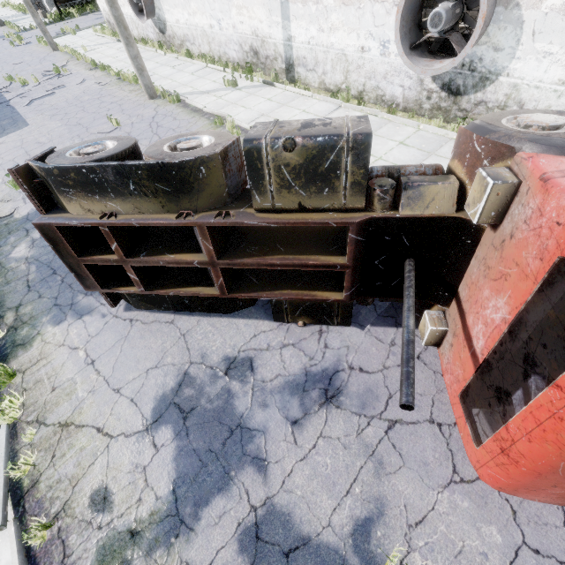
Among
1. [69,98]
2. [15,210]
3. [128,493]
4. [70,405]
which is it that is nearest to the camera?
[128,493]

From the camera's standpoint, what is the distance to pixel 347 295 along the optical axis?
416 cm

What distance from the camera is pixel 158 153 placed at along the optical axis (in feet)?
12.4

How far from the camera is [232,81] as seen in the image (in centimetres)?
1230

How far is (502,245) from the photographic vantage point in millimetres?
2729

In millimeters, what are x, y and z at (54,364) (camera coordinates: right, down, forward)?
(-4197, 1502, 5195)

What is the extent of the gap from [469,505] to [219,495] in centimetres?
309

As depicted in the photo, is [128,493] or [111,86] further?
[111,86]

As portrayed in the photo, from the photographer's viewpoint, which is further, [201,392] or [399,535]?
[201,392]

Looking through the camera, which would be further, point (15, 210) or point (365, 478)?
point (15, 210)

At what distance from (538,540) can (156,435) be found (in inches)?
193

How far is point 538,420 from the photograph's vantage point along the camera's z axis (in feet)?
7.30

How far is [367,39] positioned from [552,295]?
9.86 metres

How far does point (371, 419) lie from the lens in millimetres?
4047

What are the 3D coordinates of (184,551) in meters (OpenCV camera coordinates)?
(-1.18, 3.26, 3.43)

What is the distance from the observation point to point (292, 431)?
407 cm

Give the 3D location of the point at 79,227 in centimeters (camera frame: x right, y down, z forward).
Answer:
(-320, -87, 447)

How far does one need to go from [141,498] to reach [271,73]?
1439cm

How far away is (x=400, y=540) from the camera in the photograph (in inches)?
129

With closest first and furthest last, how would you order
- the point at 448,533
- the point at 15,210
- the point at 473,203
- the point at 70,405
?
the point at 473,203 < the point at 448,533 < the point at 70,405 < the point at 15,210

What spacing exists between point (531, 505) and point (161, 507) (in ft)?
14.9

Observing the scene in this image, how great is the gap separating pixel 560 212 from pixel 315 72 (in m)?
11.7

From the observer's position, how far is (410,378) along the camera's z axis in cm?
252
